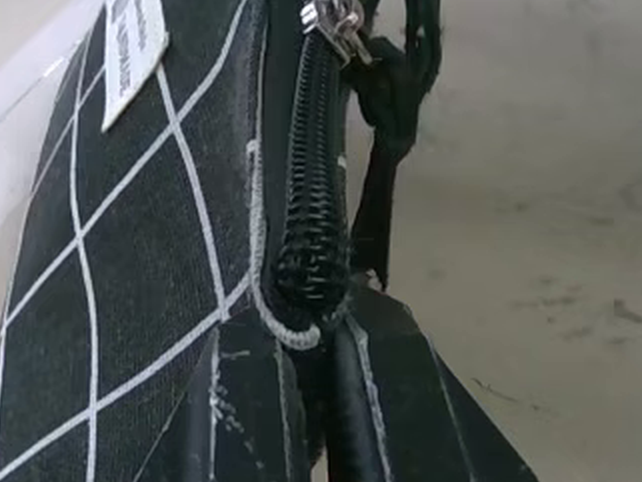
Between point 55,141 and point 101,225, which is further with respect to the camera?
point 55,141

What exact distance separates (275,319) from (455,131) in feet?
0.527

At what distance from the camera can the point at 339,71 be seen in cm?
11.1

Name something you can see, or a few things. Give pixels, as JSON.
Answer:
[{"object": "pull cord", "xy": [401, 101]}]

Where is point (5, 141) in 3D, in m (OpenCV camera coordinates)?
(-0.107, -0.034, 0.258)

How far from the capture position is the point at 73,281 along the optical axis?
165 mm

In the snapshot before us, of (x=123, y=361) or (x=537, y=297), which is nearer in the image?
(x=123, y=361)

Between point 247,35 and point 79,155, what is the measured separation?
0.085m

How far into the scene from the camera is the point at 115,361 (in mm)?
135

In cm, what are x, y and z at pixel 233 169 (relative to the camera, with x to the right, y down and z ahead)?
(-1.3, -1.1, 11.7)

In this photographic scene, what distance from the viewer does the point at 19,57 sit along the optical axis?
298 millimetres

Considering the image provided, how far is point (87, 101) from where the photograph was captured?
8.16 inches

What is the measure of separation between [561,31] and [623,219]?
8.7 cm

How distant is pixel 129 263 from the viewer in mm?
145

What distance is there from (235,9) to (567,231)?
0.105 metres

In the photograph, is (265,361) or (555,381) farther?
(555,381)

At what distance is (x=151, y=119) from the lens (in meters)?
0.158

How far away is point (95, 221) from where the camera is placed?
16.6 cm
